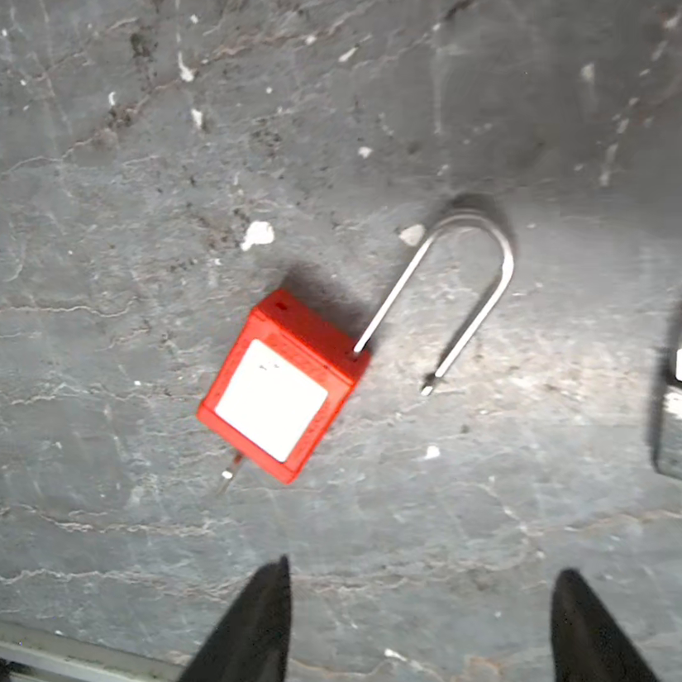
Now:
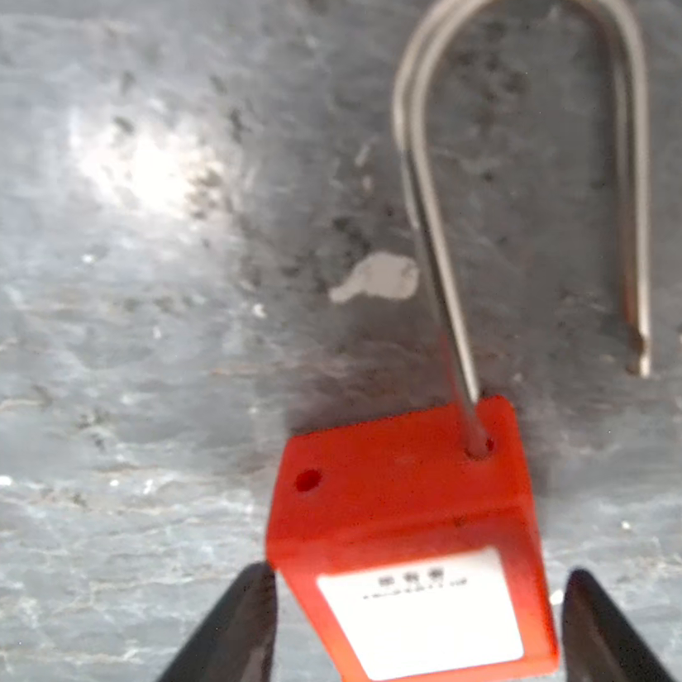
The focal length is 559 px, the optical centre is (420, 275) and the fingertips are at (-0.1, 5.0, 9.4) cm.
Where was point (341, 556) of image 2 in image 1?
[275, 338]
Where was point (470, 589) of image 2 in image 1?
[299, 402]
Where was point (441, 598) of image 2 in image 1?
[284, 395]
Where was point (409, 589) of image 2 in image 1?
[279, 378]
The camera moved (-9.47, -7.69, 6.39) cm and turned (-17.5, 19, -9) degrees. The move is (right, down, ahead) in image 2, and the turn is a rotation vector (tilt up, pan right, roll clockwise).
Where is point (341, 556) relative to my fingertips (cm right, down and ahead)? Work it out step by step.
Match in image 1: (275, 338)
Lens distortion: small
Without the rotation = (275, 338) rotated by (17.5, -19, 9) degrees = (48, 116)
Disparity in y = 116 - 556 = -440 px
Pixels from centre = 116 - 275 = -159 px
Depth = (focal length * move down - pixels from centre * move ahead) / disparity = (559 * (-7.69) - (-159) * 6.39) / (-440) = (-4298.71 - (-1016.01)) / (-440) = -3282.7 / (-440) = 7.5 cm
Right of the camera: about -1.0 cm
Down from the camera: about 3.5 cm
Offset = (right, down, depth) - fingertips = (-1.0, 3.5, 7.5) - (-0.1, 5.0, 9.4) = (-0.9, -1.5, -1.9) cm
Would the fingertips close on that exact spot? no
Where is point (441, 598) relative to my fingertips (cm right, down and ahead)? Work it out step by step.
Match in image 1: (284, 395)
Lens distortion: small
Without the rotation = (284, 395) rotated by (17.5, -19, 9) degrees = (58, 184)
Disparity in y = 184 - 598 = -414 px
Pixels from centre = 184 - 275 = -91 px
Depth = (focal length * move down - pixels from centre * move ahead) / disparity = (559 * (-7.69) - (-91) * 6.39) / (-414) = (-4298.71 - (-581.49)) / (-414) = -3717.22 / (-414) = 9.0 cm
Right of the camera: about 0.3 cm
Down from the camera: about 4.9 cm
Offset = (right, down, depth) - fingertips = (0.3, 4.9, 9.0) - (-0.1, 5.0, 9.4) = (0.4, -0.1, -0.4) cm
Would the fingertips close on that exact spot? yes
